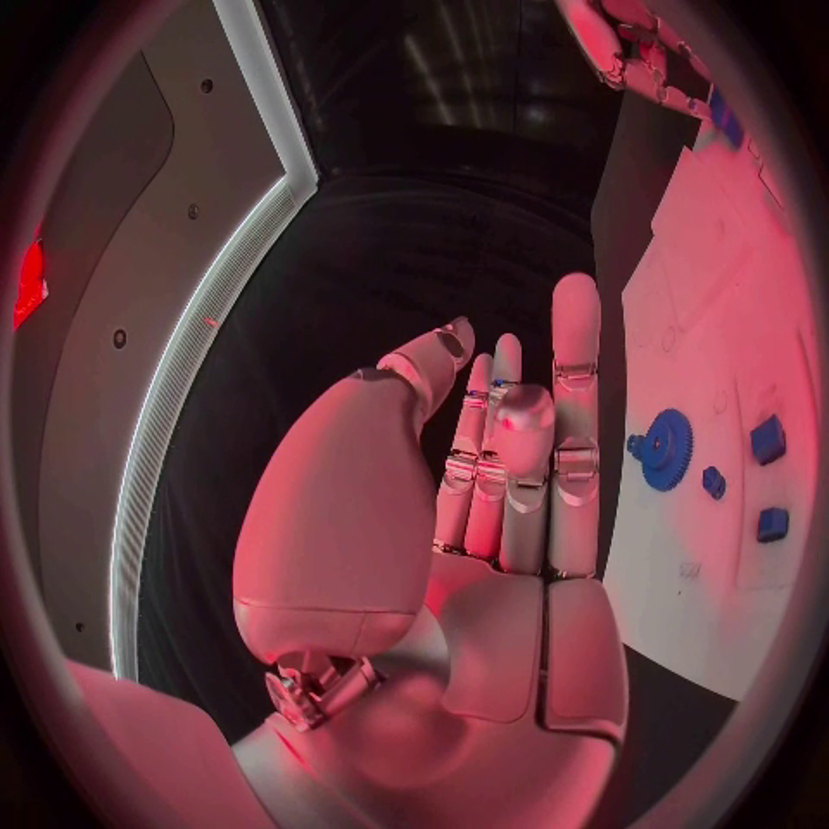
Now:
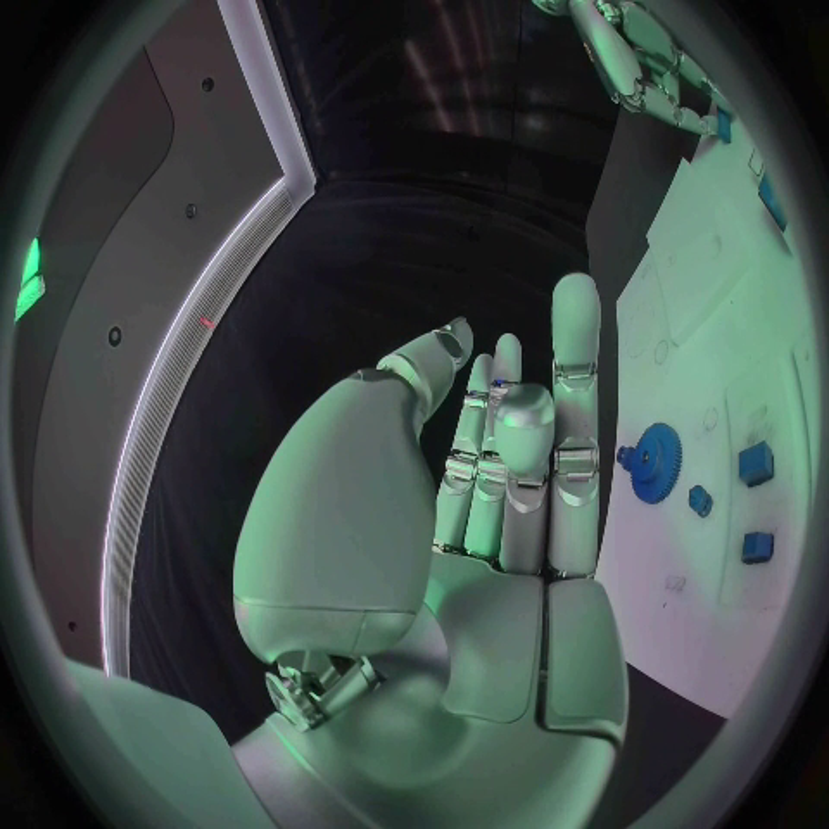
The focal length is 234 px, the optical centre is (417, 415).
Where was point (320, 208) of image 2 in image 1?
[322, 205]
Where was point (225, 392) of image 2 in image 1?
[230, 391]
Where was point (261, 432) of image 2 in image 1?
[267, 429]
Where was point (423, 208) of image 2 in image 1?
[426, 202]
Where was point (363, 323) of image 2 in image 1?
[368, 318]
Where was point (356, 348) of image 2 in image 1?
[361, 343]
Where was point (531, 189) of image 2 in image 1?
[534, 180]
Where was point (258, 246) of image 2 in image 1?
[260, 244]
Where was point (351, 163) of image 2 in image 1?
[352, 159]
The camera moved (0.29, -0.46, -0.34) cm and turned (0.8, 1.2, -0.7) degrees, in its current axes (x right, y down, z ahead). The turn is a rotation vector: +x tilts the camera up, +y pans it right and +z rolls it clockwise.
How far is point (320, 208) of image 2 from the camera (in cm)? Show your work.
Same point in image 1: (322, 205)
Lens distortion: too large to triangulate
Depth ≈ 119.6 cm
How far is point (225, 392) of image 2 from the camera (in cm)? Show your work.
Same point in image 1: (230, 391)
Lens distortion: too large to triangulate
Depth ≈ 84.4 cm
